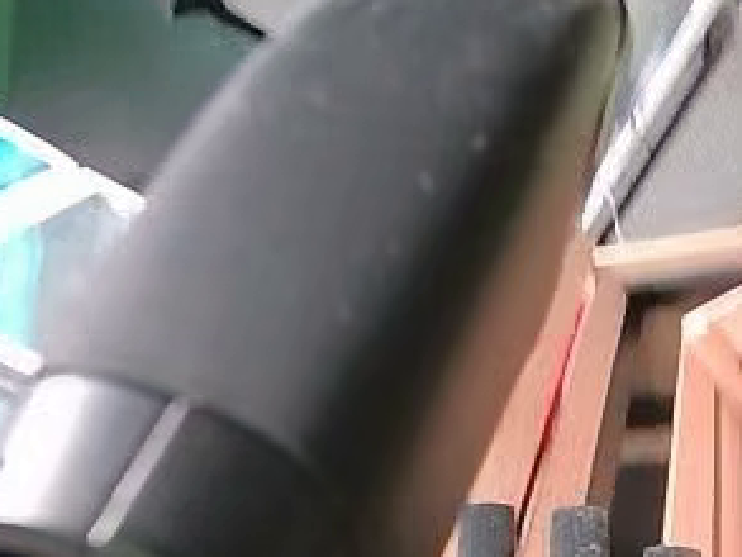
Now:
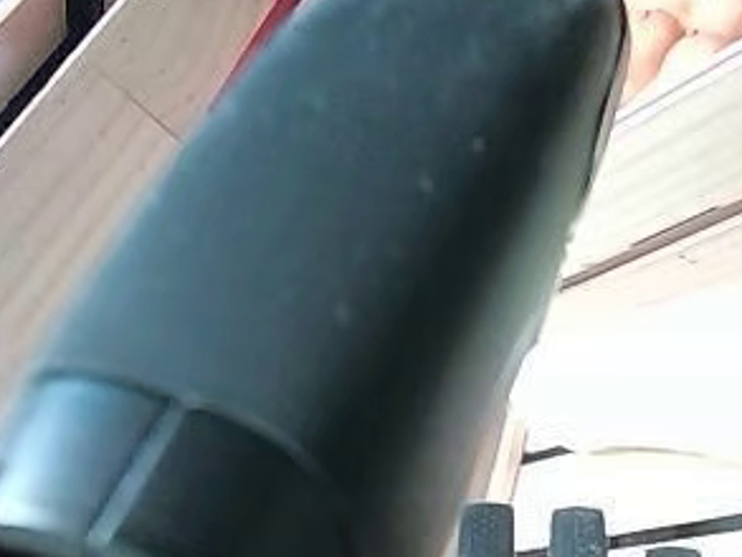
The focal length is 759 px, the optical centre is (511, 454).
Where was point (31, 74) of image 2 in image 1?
hidden
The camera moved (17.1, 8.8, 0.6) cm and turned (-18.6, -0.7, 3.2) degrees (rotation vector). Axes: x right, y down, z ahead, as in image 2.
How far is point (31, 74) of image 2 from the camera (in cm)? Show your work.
Same point in image 1: hidden, so can't triangulate
Depth ~ 69.8 cm
